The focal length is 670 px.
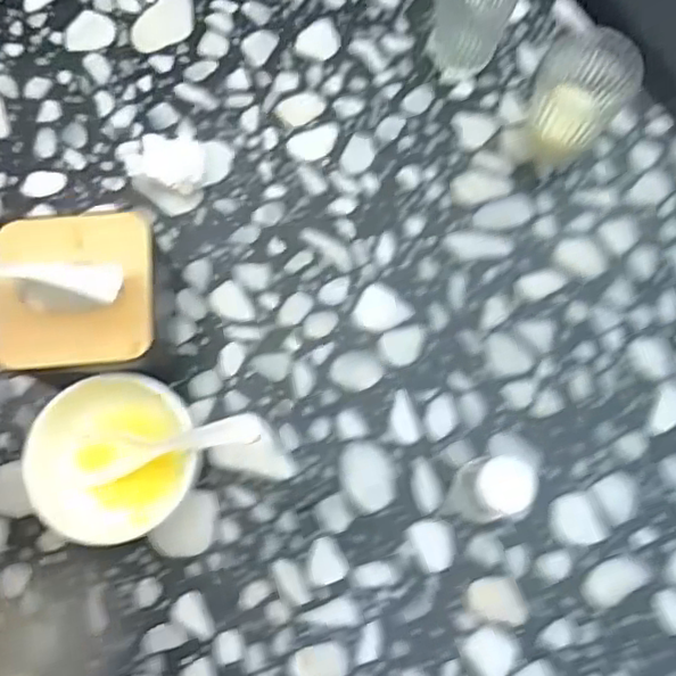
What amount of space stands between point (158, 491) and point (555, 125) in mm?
408

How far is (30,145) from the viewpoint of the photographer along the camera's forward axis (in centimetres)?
57.5

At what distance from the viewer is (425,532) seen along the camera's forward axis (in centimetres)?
49.8

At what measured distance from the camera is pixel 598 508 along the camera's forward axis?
1.646 feet

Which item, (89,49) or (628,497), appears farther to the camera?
(89,49)

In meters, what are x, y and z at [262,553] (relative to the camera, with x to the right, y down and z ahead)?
(-0.056, 0.159, 0.497)

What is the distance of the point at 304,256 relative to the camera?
21.81 inches

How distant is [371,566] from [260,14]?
484mm

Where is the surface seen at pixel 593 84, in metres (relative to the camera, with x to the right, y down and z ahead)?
(0.194, -0.193, 0.513)

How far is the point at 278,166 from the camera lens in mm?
572

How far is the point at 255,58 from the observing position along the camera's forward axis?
1.960ft

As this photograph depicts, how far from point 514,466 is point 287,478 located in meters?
0.170

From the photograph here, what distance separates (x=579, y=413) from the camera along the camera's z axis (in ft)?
1.701

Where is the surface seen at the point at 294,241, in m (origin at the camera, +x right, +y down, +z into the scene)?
(-0.036, -0.079, 0.557)

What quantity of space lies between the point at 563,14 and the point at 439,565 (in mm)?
494

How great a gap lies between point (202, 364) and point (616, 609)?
356 millimetres

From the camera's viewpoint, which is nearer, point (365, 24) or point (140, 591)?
point (140, 591)

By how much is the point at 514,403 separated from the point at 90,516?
0.320 meters

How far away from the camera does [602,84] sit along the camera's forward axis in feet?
1.675

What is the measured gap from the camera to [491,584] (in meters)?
0.490

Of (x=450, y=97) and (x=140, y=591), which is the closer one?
(x=140, y=591)
